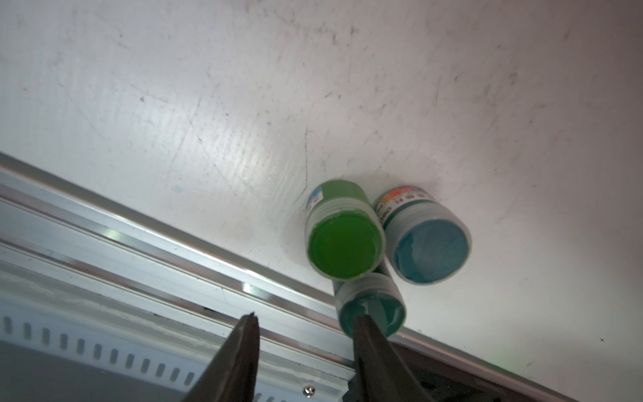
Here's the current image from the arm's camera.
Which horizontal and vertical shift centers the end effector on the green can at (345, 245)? Right: 13 mm / up: 31 mm
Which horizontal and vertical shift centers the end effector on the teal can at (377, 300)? Right: 30 mm / up: 3 mm
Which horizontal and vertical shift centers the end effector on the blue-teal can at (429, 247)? Right: 49 mm / up: 29 mm
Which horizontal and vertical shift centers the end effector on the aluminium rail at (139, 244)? Left: 100 mm / up: 9 mm
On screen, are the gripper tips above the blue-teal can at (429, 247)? No
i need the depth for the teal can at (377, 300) Approximately 103 mm
